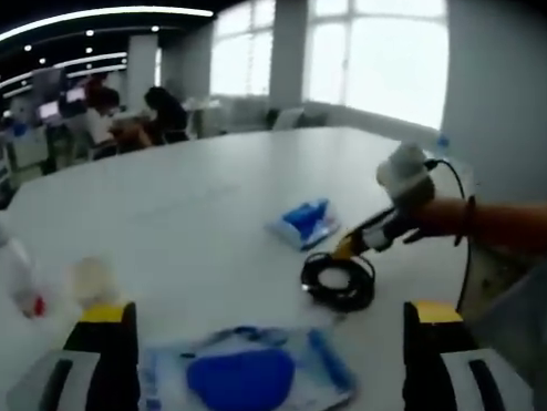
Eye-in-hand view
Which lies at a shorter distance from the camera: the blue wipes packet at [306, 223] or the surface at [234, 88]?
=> blue wipes packet at [306, 223]
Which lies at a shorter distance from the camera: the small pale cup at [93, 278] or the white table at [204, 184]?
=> small pale cup
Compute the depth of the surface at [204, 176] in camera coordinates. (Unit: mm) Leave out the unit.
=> 673
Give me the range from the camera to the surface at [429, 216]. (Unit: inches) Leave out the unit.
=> 9.9
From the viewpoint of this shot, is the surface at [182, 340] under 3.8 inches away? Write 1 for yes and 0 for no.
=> 0
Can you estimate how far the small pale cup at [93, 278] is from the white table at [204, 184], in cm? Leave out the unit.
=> 45.2
